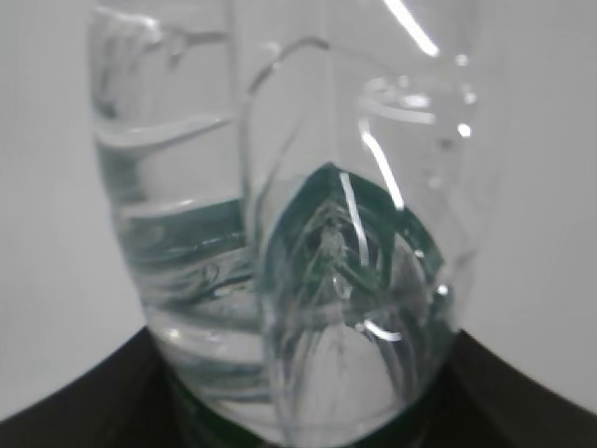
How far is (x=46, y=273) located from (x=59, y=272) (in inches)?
0.49

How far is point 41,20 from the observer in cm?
28.6

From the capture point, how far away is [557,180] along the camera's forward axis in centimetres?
26.6

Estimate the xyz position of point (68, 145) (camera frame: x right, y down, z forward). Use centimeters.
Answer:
(-15.7, -4.2, 31.3)

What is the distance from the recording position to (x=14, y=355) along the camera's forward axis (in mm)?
268

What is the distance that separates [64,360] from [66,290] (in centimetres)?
4.7

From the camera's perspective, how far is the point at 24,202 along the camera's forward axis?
27.3cm

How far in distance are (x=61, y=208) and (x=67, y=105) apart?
2.78 inches

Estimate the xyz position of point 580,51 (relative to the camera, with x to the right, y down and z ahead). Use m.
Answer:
(0.160, -0.089, 0.263)

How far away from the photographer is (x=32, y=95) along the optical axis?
0.278 metres

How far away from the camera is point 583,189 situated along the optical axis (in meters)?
0.263

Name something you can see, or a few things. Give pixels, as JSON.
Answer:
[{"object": "bottle", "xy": [308, 244]}]

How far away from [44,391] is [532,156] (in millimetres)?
331

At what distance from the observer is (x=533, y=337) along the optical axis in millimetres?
267

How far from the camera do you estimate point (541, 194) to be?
26.7cm
